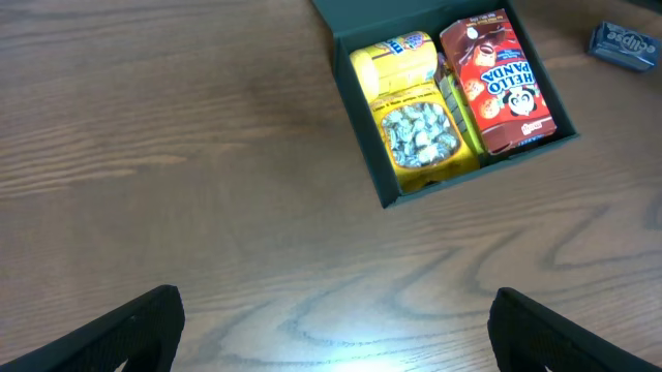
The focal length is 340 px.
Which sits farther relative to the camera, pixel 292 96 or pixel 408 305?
pixel 292 96

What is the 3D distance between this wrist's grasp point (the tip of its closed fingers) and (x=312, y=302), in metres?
0.29

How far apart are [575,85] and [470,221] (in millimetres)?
235

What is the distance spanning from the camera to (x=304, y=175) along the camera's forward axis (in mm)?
400

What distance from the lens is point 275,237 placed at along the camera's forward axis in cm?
38.6

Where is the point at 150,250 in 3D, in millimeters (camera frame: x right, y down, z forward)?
(-207, 72, 379)

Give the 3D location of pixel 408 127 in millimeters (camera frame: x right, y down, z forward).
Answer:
(84, -67, 379)

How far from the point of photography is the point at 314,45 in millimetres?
432

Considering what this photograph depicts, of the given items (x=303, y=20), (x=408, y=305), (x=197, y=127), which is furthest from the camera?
(x=303, y=20)

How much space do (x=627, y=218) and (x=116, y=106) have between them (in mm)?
638

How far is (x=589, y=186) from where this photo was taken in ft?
1.34

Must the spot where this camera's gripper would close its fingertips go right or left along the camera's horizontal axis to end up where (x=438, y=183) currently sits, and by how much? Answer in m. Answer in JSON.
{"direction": "right", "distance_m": 0.101}

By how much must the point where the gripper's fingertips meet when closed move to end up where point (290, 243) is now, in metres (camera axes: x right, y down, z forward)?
(-0.048, 0.031, 0.290)

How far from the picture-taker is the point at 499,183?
0.41 m

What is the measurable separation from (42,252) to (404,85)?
0.45 m

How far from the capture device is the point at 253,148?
0.40 m

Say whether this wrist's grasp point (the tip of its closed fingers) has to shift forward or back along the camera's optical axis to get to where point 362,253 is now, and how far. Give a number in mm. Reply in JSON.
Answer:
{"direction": "forward", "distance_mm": 290}

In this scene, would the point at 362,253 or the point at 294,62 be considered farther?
the point at 294,62

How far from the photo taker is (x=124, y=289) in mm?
370

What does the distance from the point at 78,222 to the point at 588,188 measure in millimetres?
608

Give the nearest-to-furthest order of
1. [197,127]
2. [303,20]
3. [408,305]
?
[408,305]
[197,127]
[303,20]

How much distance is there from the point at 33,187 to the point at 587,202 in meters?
0.66

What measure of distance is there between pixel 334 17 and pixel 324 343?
356 millimetres

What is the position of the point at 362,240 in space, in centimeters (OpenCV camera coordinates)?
(3.4, 6.2, 38.8)

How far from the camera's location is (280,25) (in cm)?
43.6

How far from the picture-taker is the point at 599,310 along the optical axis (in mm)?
382
